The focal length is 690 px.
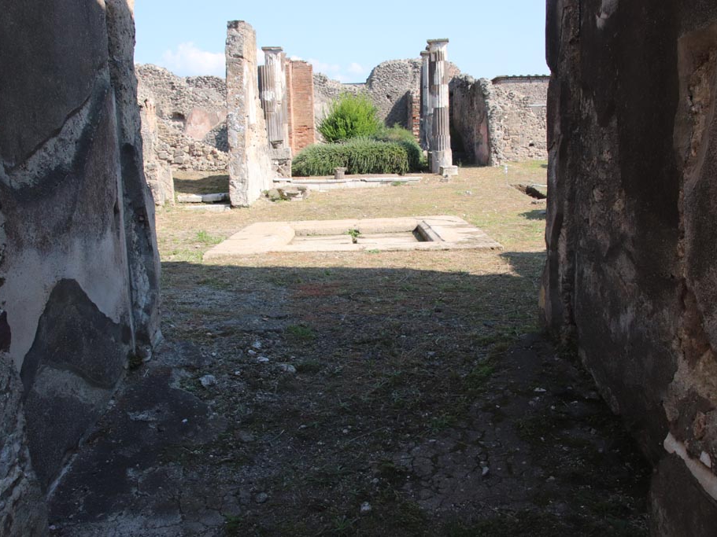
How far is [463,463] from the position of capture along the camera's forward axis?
2.58 metres

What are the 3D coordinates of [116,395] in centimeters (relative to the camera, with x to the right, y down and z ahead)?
(-106, 56, 302)

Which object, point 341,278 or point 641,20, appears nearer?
point 641,20

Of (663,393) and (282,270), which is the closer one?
(663,393)

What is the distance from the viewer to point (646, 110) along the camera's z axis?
225 cm

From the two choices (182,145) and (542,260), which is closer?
(542,260)

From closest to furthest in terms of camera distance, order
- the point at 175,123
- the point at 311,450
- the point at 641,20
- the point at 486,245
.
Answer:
the point at 641,20 < the point at 311,450 < the point at 486,245 < the point at 175,123

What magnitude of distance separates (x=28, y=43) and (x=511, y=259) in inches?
185

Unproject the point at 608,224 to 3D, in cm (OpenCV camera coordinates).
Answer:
(99, -17, 276)

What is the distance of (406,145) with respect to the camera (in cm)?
1781

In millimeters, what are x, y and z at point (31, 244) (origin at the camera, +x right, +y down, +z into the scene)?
(-1065, -79, 2234)

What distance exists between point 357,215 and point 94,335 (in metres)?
7.43

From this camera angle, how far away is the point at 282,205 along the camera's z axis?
38.1 feet

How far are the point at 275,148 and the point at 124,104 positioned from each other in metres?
12.4

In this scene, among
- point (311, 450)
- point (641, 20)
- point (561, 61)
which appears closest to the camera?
point (641, 20)

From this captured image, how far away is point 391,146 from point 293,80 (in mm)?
7422

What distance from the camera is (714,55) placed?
1.69 m

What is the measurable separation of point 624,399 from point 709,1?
153 centimetres

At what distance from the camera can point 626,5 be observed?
238cm

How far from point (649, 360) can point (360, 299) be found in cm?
270

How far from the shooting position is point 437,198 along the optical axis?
11.8 metres

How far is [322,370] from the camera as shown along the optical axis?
11.5 ft

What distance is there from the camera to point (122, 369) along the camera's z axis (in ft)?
10.4
